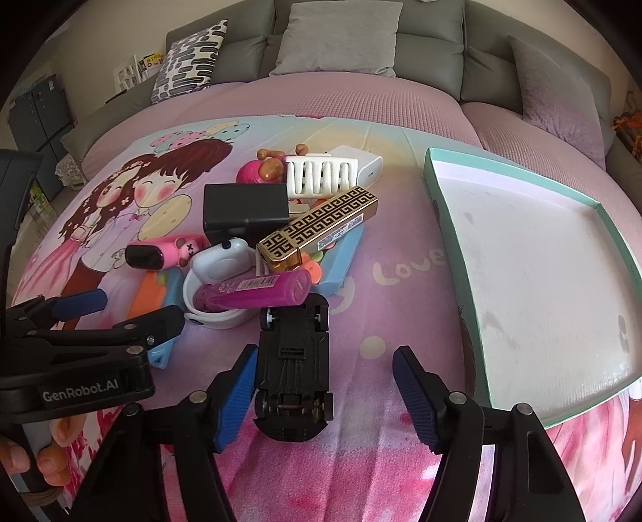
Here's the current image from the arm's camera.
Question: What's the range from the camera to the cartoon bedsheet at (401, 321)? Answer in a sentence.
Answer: I'd estimate 137 mm.

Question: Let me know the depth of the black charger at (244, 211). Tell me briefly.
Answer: 128 mm or so.

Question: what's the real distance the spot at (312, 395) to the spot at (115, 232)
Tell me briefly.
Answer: Approximately 279 mm.

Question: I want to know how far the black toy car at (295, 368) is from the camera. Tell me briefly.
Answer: Roughly 103 mm from the viewpoint.

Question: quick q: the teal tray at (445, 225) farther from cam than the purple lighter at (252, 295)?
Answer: yes

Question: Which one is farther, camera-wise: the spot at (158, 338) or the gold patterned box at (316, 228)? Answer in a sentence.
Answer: The farther one is the gold patterned box at (316, 228).

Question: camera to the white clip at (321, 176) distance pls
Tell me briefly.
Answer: Looks like 162 mm.

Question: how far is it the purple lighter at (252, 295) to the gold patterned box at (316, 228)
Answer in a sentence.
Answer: It comes to 52 mm.

